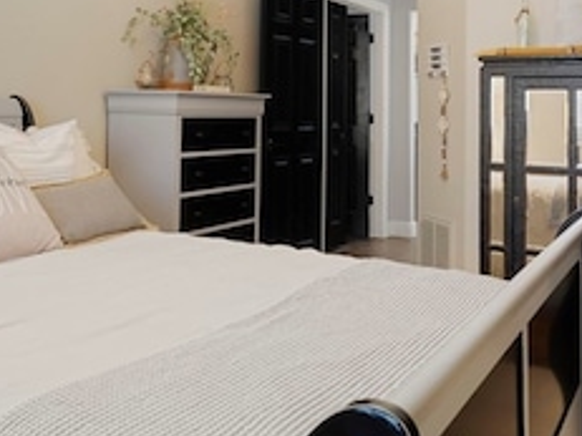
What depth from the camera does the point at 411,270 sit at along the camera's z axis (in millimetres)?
2164

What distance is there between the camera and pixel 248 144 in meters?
4.17

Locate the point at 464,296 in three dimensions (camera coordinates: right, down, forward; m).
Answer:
(0.42, 0.18, 1.92)

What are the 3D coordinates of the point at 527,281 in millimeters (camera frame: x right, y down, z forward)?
(440, 109, 1484)

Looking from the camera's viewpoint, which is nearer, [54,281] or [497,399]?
[497,399]

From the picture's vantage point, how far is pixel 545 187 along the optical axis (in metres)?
3.44

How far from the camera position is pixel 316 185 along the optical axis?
543 centimetres

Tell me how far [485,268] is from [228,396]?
8.61 feet

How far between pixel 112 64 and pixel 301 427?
116 inches

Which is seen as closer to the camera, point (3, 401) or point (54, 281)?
point (3, 401)

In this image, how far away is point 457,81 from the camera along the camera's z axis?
4.11 m

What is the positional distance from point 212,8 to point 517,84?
187cm

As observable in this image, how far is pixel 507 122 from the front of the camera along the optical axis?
3.47 metres

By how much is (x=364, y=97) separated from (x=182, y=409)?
5901 millimetres

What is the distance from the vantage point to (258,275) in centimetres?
211

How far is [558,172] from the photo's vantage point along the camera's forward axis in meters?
3.41

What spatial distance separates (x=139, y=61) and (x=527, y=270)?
9.24 feet

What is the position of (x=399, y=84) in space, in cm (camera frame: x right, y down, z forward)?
(99, -125, 698)

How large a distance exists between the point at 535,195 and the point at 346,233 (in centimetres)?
333

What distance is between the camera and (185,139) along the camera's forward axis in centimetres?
365
